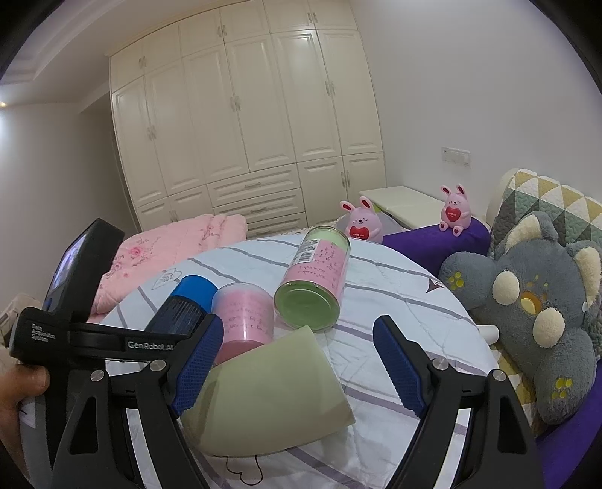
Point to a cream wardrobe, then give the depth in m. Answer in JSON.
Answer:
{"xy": [245, 120], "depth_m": 1.611}

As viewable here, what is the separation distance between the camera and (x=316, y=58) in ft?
4.58

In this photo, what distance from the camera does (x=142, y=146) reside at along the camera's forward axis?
1.55m

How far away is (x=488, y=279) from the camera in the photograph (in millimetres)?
483

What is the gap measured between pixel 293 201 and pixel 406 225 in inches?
45.11

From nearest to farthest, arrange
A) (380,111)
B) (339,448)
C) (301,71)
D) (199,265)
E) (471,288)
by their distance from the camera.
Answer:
(339,448) < (199,265) < (471,288) < (301,71) < (380,111)

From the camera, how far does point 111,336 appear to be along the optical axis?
0.09 meters

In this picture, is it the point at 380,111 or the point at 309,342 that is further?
the point at 380,111

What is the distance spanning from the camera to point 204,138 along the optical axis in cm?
163.2

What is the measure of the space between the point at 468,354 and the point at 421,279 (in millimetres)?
125

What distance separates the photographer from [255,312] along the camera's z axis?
0.20m

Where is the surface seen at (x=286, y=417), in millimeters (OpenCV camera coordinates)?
(-5, 85, 103)

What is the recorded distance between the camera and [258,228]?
203.4cm

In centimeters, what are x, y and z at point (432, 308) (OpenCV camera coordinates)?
(14.7, 5.5, 21.6)

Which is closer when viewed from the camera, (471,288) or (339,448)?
(339,448)

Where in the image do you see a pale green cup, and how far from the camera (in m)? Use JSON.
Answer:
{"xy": [271, 391], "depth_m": 0.108}

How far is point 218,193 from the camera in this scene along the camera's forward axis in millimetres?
1855

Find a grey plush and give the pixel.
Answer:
[534, 301]

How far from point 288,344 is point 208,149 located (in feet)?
6.42

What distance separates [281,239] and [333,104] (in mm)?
1732
